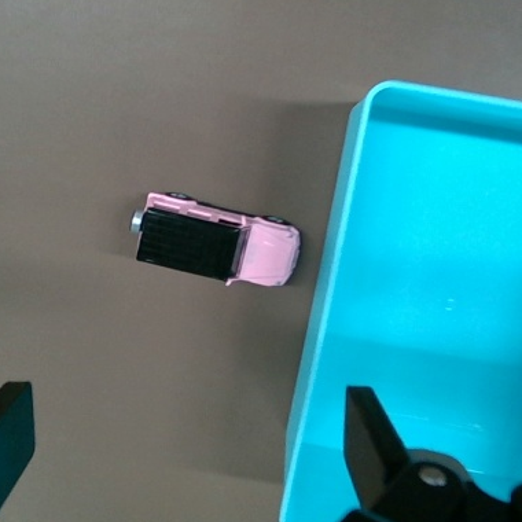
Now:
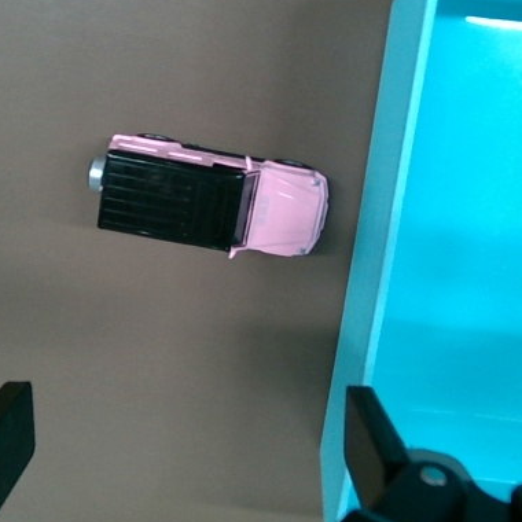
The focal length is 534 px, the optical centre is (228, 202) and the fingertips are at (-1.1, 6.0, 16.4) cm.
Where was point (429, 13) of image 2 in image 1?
[360, 136]
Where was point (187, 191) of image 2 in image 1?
[200, 238]
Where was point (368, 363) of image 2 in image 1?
[313, 369]
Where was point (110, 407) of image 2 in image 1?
[126, 390]
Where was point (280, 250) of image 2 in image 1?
[263, 281]
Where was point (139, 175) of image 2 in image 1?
[167, 225]
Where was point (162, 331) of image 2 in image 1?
[173, 335]
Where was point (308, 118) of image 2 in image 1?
[288, 187]
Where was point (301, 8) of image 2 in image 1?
[286, 110]
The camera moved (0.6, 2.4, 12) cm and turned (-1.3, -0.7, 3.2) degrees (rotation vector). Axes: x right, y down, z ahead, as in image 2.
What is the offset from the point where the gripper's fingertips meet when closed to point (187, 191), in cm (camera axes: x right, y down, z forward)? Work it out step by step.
In image 1: (200, 238)
Lens distortion: small
Corrected for the turn = (200, 238) rotated by (1.3, 0.7, -3.2) degrees = (208, 227)
Shift in y = 227 - 191 = 36 px
Pixels from centre = 227 - 202 = 25 px
Depth = (focal length · move down - pixels from centre · move ahead) / shift = (534 · 2.4 - 25 · 12) / 36 = (1281.6 - 300) / 36 = 981.6 / 36 = 27.3 cm
Right of the camera = (x - centre x) · depth / focal length = (187 - 228) · 27.3 / 534 = -2.1 cm
Down from the camera = (y - centre y) · depth / focal length = (191 - 202) · 27.3 / 534 = -0.6 cm
From the fingertips = (right, down, depth) - fingertips = (-2.1, -0.6, 27.3) - (-1.1, 6.0, 16.4) = (-1.0, -6.6, 10.9) cm
If I closed now, would that point be between the fingertips? no
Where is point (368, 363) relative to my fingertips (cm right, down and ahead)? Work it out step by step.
In image 1: (313, 369)
Lens distortion: small
Corrected for the turn = (313, 369) rotated by (1.3, 0.7, -3.2) degrees = (328, 351)
Shift in x = 328 - 368 = -40 px
Pixels from centre = 328 - 228 = 100 px
Depth = (focal length · move right - pixels from centre · move ahead) / shift = (534 · 0.6 - 100 · 12) / (-40) = (320.4 - 1200) / (-40) = -879.6 / (-40) = 22.0 cm
Right of the camera = (x - centre x) · depth / focal length = (368 - 228) · 22.0 / 534 = 5.8 cm
Down from the camera = (y - centre y) · depth / focal length = (363 - 202) · 22.0 / 534 = 6.6 cm
From the fingertips = (right, down, depth) - fingertips = (5.8, 6.6, 22.0) - (-1.1, 6.0, 16.4) = (6.9, 0.6, 5.6) cm
If I closed now, would that point be between the fingertips? no
